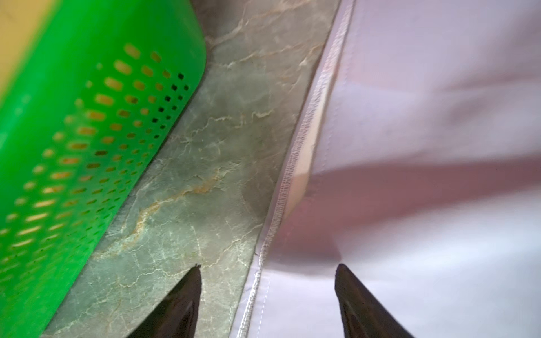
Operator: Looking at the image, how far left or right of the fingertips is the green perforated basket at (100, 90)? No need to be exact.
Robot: 0.07 meters left.
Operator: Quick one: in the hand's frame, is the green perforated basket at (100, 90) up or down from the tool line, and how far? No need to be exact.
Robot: 0.08 meters up.
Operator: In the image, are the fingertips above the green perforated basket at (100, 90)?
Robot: No.
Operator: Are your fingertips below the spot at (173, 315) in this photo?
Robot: No.
